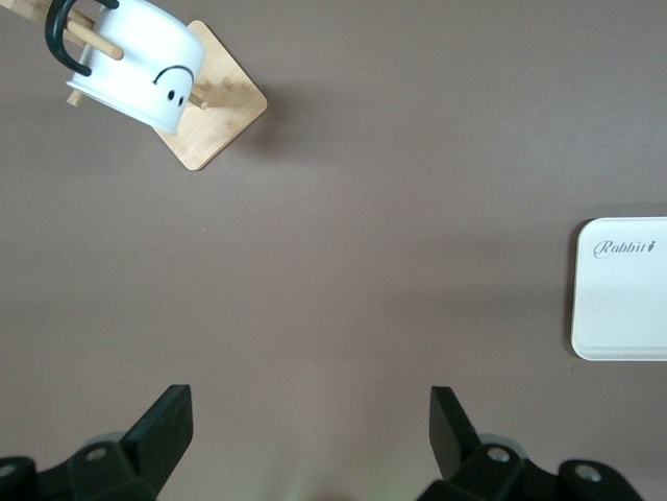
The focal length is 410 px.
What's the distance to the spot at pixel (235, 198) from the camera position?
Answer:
About 63.1 cm.
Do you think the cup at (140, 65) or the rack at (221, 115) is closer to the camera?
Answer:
The cup.
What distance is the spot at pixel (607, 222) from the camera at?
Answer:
About 59.8 cm.
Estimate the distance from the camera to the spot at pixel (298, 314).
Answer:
About 65.2 cm.
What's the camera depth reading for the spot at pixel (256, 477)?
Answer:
About 70.0 cm.
